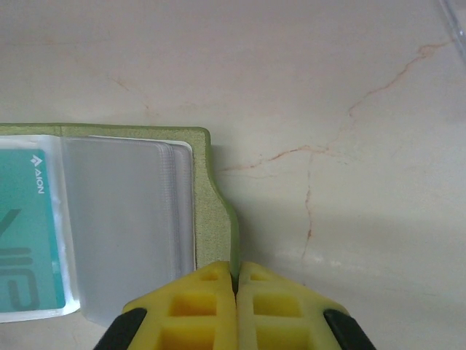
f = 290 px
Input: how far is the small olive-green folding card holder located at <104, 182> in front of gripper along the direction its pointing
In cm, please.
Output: Looks like 4.3 cm.
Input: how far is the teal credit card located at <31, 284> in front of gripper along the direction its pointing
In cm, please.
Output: Looks like 3.5 cm.
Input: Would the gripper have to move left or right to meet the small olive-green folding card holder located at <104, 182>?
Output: That's left.
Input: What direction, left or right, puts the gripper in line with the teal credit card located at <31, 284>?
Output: Left.
